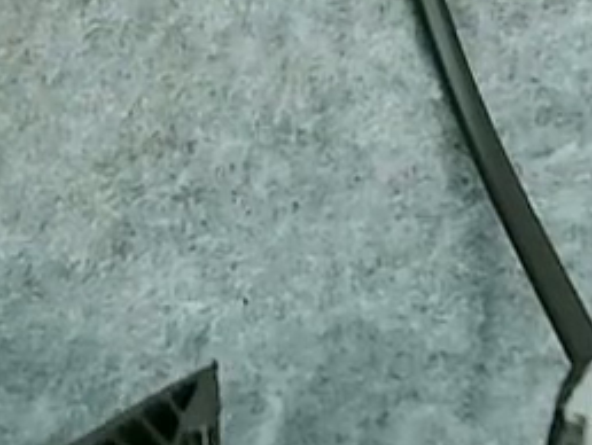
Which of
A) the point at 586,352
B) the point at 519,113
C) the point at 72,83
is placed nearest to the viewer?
the point at 586,352

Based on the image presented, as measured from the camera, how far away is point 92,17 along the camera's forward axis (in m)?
0.205

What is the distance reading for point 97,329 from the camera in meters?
0.180

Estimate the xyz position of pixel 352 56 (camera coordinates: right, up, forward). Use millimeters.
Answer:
(10, 30, 189)

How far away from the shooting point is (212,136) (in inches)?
7.45

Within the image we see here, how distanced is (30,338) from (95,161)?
3.5 cm

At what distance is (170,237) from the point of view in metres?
0.184

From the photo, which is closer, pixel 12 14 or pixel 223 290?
pixel 223 290

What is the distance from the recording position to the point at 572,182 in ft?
0.559

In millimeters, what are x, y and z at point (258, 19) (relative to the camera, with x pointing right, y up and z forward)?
(-7, 38, 196)

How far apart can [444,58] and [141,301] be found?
68 mm

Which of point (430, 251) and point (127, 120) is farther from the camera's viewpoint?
point (127, 120)

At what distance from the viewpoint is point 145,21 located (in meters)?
0.202

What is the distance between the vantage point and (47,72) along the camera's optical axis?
20.3 cm

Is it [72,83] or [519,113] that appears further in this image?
[72,83]

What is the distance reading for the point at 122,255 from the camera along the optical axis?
18.5cm

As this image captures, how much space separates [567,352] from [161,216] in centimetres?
7.4

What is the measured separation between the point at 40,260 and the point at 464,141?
0.079 meters

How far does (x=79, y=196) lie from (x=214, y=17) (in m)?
0.043

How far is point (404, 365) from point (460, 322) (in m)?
0.011

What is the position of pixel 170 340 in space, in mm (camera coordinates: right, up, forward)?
(-21, -20, 176)

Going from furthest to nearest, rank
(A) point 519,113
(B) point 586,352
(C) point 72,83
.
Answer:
(C) point 72,83, (A) point 519,113, (B) point 586,352

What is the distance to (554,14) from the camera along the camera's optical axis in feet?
0.599
